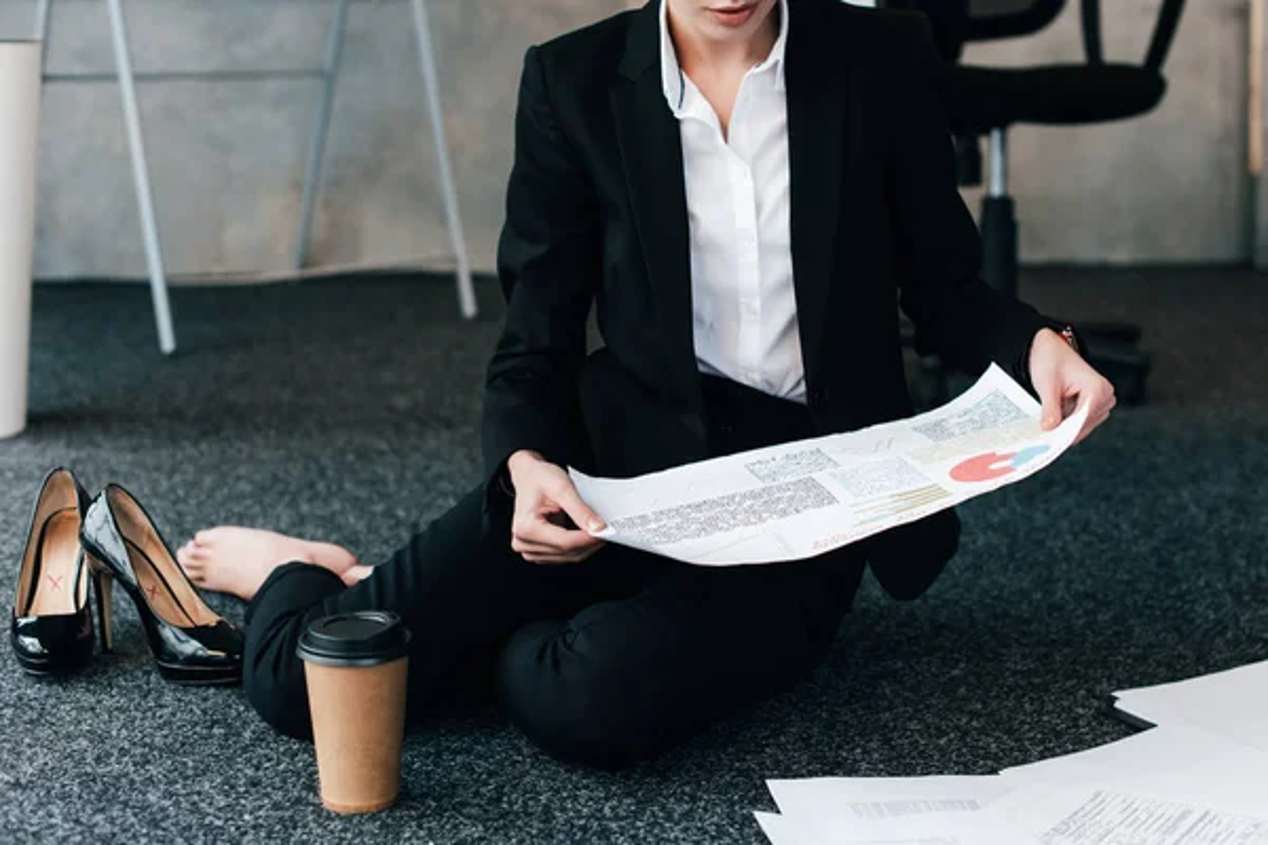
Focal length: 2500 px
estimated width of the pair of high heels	23 cm.
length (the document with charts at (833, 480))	38 cm.
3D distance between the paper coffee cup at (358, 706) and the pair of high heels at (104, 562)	46 cm.
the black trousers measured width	33 cm.
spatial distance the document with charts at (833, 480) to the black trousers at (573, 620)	25 cm.
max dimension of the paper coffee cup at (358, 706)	15 cm.
